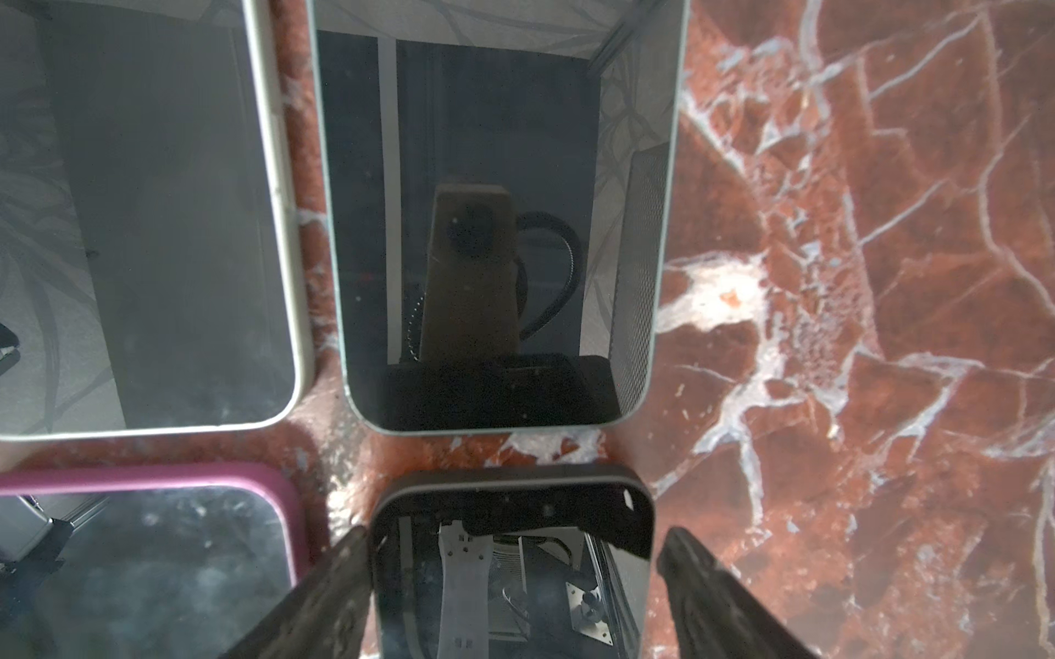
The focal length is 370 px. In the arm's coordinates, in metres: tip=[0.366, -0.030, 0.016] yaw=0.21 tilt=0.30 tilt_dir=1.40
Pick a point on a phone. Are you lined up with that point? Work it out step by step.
Phone: at (511, 557)
Going straight down, the gripper lands at: (509, 544)
Offset right in the image ≈ 0.000 m
Offset up in the image ≈ -0.004 m
Image right, in the arm's axes = (cos(yaw), sin(yaw)) = (cos(0.21), sin(0.21)) = (0.978, 0.208)
Image up, in the arm's axes = (-sin(yaw), cos(yaw)) = (-0.208, 0.978)
Move = offset right × image right + offset up × image up = 0.000 × (0.978, 0.208) + (-0.004) × (-0.208, 0.978) = (0.001, -0.004) m
Goal = tip + move = (0.366, -0.030) + (0.001, -0.004) = (0.367, -0.034) m
Distance to move = √(0.001² + (-0.004)²) = 0.004 m
Lined up (within 0.02 m)? 0.004 < 0.02, so yes
